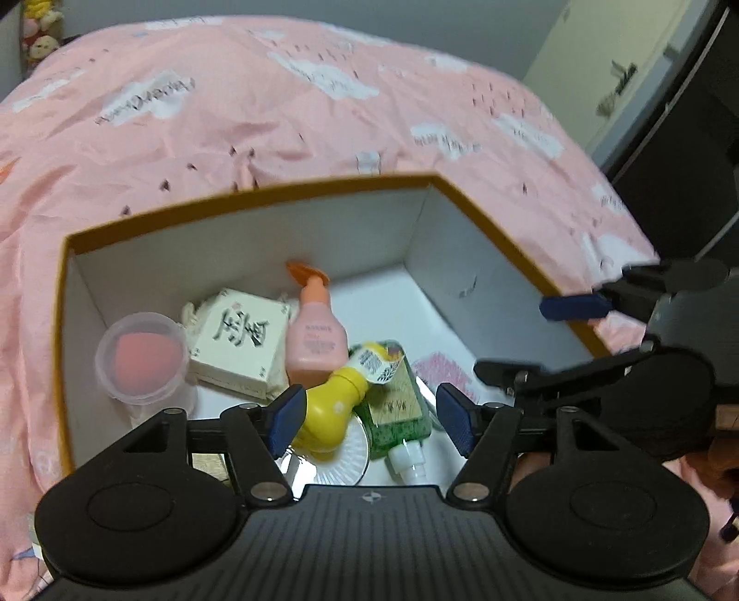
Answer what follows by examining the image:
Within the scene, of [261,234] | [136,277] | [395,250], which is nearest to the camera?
[136,277]

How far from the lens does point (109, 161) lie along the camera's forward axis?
0.304 metres

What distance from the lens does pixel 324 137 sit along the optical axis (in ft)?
1.436

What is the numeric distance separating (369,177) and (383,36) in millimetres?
1977

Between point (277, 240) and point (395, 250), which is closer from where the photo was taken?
point (277, 240)

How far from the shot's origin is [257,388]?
0.722ft

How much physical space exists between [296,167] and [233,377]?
0.240 m

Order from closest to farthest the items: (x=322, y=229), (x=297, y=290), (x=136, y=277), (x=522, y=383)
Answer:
(x=522, y=383) < (x=136, y=277) < (x=322, y=229) < (x=297, y=290)

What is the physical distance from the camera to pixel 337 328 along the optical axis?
244mm

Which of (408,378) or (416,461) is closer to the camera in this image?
(416,461)

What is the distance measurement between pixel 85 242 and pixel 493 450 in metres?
0.226

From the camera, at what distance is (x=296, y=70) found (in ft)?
1.786

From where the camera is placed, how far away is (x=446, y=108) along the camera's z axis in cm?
68.9

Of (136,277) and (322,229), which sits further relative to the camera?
(322,229)

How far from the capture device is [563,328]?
0.731ft

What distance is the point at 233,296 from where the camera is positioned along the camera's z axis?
9.73 inches

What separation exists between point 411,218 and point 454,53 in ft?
7.100

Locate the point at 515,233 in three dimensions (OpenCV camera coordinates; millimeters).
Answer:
(158, -82, 346)

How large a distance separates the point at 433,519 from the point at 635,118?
2.251m

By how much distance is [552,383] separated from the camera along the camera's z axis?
13.5 centimetres

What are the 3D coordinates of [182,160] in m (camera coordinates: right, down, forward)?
(-0.199, -0.157, 0.301)

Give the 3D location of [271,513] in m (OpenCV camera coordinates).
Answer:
(-0.019, 0.038, 0.054)

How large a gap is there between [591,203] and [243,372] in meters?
0.795
